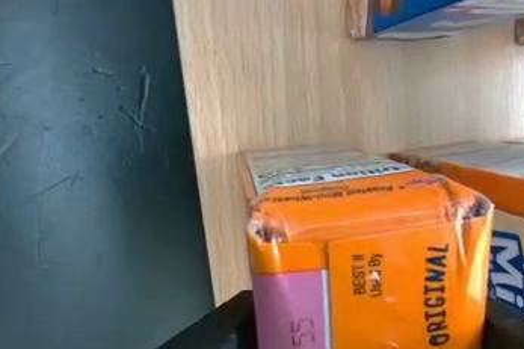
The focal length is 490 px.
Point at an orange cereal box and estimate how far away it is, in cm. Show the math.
Location: (363, 319)
Endpoints: (258, 328), (482, 328)
Apparent size = 482 - 258 = 224 px
Physical size: about 3.9 cm
Distance = focal length * physical size / apparent size = 490 * 3.9 / 224 = 8.5 cm
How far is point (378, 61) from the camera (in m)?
0.198
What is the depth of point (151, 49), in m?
0.214
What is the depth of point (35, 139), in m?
0.210
